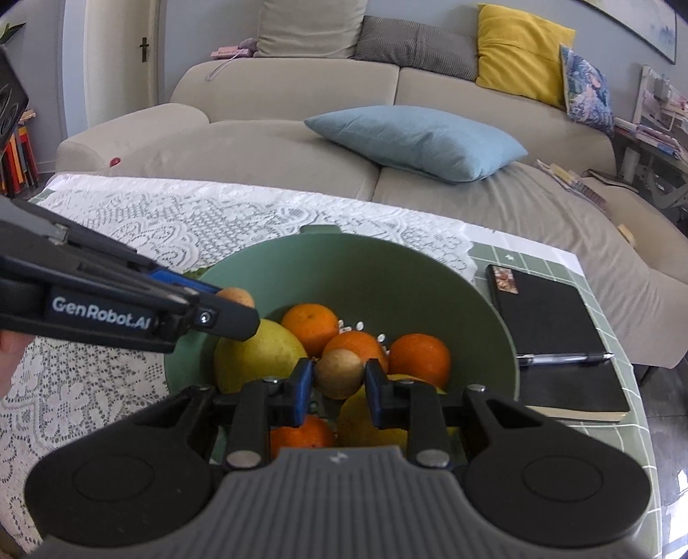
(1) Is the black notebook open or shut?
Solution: shut
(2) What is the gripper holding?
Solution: The gripper at the bottom is holding a small, round, light brown fruit between its blue-tipped fingers.
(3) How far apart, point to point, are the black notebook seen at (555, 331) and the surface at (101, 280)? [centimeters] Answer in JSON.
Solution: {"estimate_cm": 36.1}
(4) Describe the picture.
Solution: Two grippers reach over a green bowl of orange and yellow fruit on a table with a lace cloth, beside a black notebook and pen, with a beige sofa and cushions behind.
